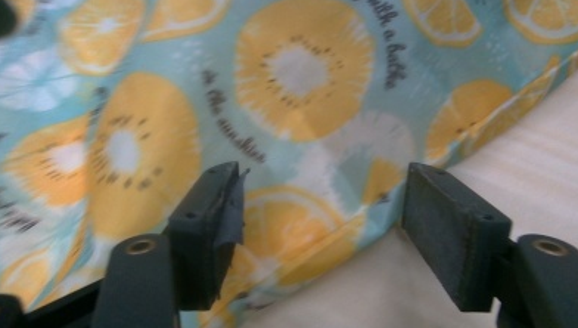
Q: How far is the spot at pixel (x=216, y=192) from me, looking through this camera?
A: 78 millimetres
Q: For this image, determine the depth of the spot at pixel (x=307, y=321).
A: 114 millimetres
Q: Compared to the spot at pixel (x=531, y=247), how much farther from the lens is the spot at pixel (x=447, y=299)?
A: 49 millimetres
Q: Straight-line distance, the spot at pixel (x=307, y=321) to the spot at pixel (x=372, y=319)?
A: 23 millimetres
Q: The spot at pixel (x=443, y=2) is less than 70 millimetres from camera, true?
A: no
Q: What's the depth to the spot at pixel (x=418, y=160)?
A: 109 millimetres
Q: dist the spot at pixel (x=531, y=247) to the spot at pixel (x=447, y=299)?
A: 59 millimetres
